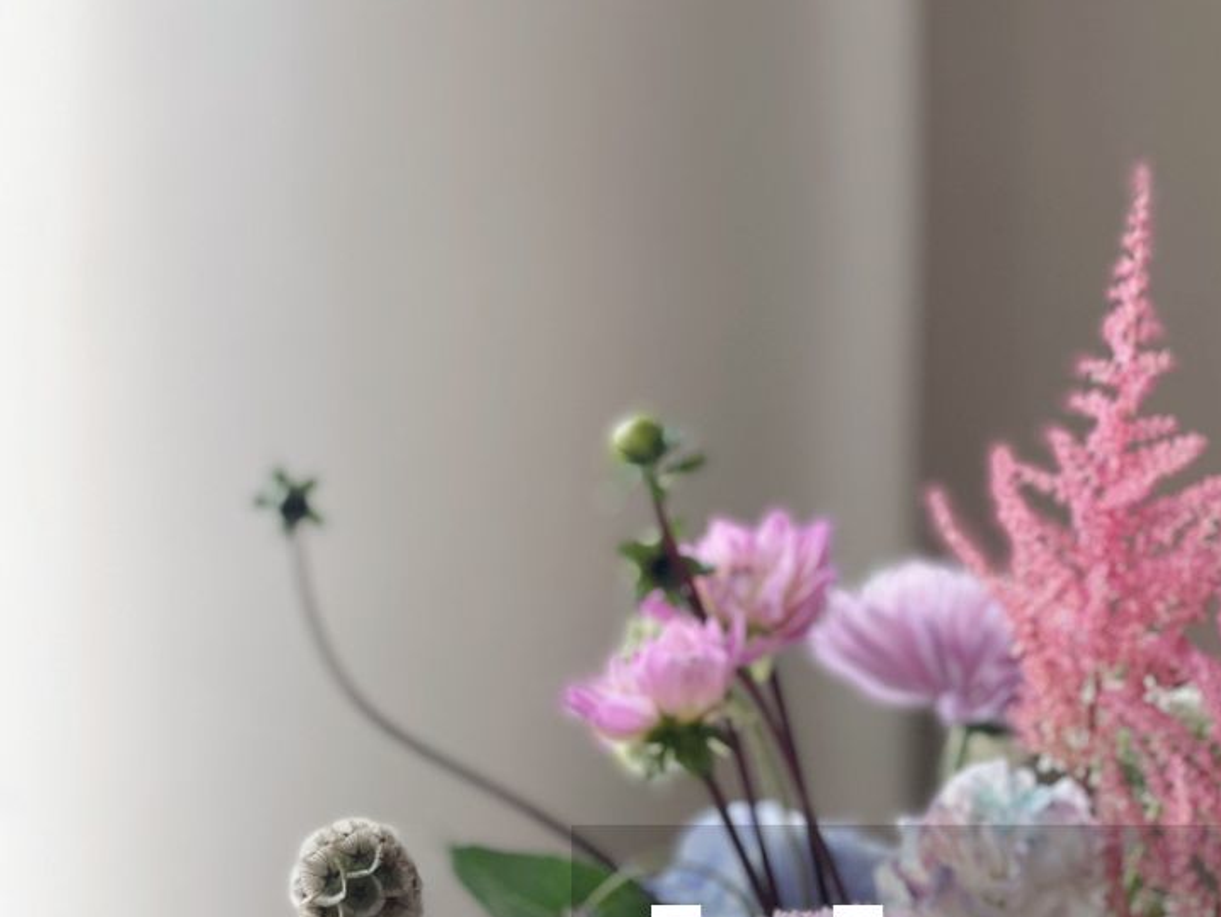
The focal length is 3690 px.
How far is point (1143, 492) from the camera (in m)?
0.881
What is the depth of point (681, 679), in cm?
88.1
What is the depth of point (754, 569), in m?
0.923
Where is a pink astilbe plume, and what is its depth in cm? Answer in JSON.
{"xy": [1184, 718], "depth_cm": 91.2}
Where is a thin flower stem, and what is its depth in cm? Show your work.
Position in the image: (760, 700)
Opposite edges: (647, 468), (844, 890)
Size in the image = √((844 - 647)² + (890 - 468)²) = 466 px
Actual size ≈ 11.7 cm
Distance from the camera = focal length × actual size / size in the image = 3690 × 11.7 / 466 = 92.6 cm
